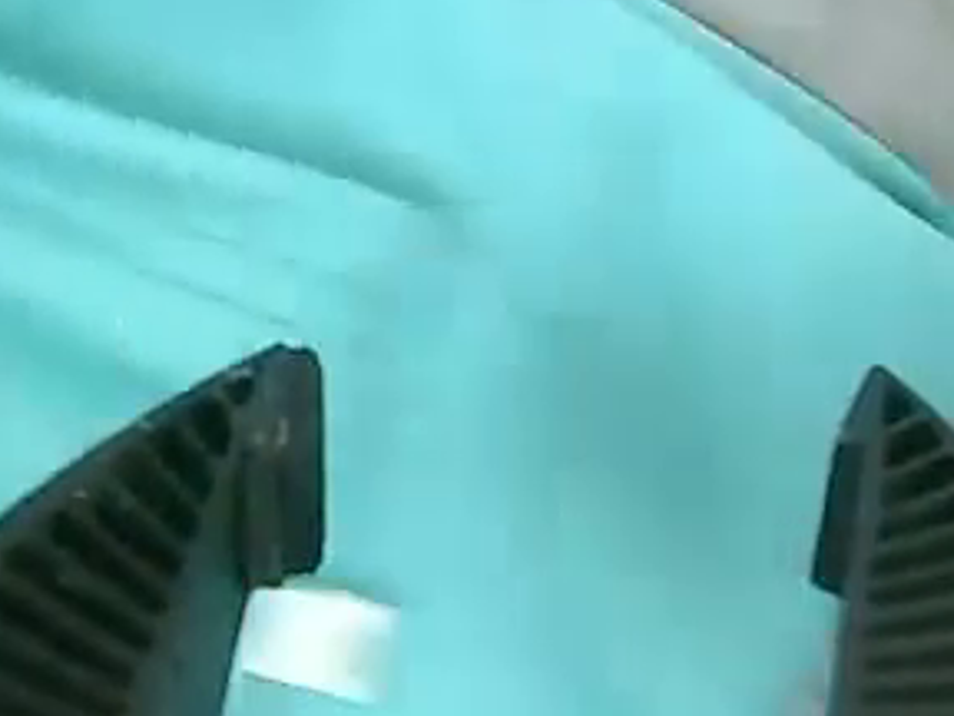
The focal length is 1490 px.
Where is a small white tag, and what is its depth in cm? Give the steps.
Pixel: (322, 641)
Edges: (304, 688), (328, 592)
Span in pixels = sqrt((328 - 304)^2 + (688 - 592)^2) = 99 px
Physical span: about 1.4 cm
Depth = focal length * physical span / span in pixels = 1490 * 1.4 / 99 = 21.1 cm
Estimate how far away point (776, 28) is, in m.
0.22
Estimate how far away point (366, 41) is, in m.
0.21
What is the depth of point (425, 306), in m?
0.21
